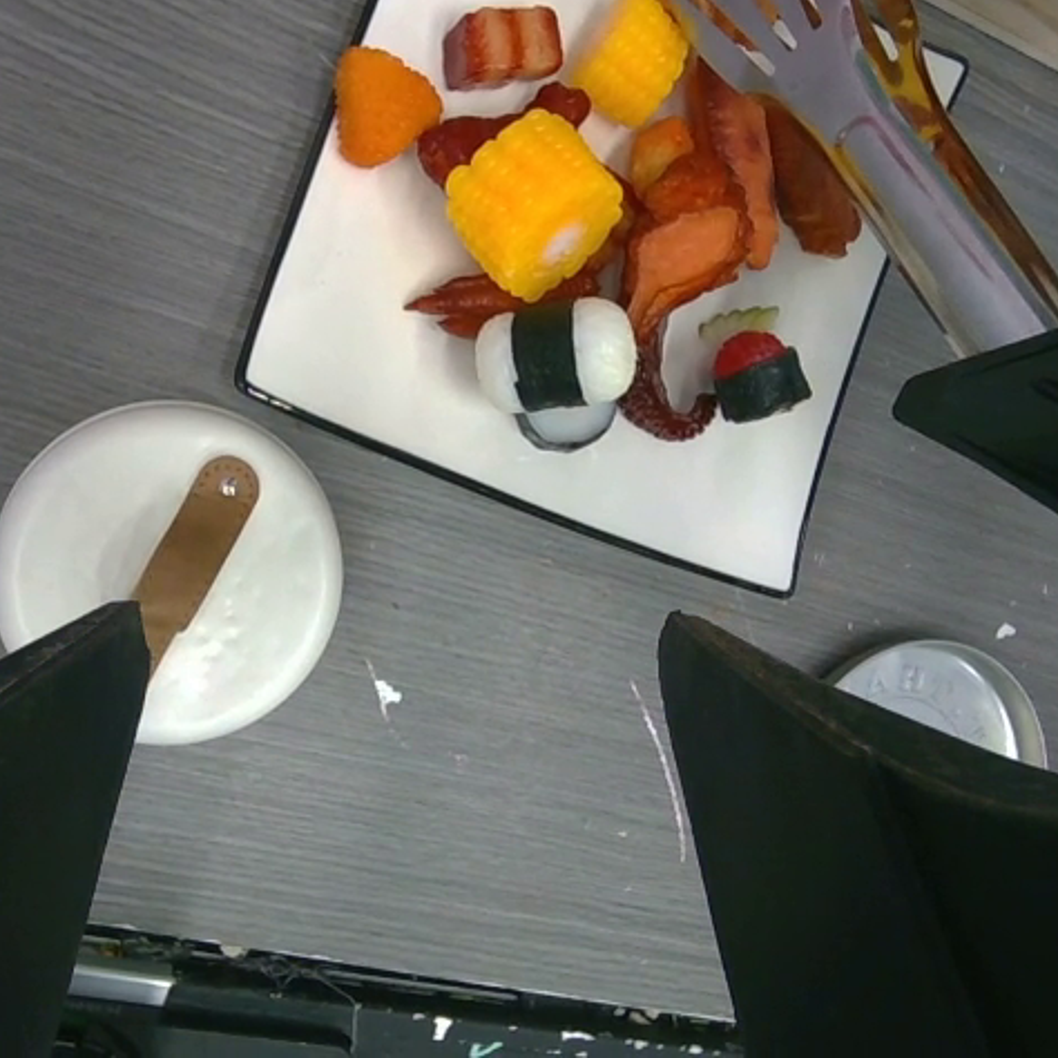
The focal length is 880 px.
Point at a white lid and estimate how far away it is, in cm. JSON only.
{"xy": [92, 505], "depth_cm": 25.7}
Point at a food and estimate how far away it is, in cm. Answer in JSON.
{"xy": [494, 47], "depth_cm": 27.0}
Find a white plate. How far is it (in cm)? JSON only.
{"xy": [717, 505], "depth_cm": 31.7}
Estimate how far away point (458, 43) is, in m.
0.274
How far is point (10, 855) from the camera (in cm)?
9.8
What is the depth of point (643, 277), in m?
0.272
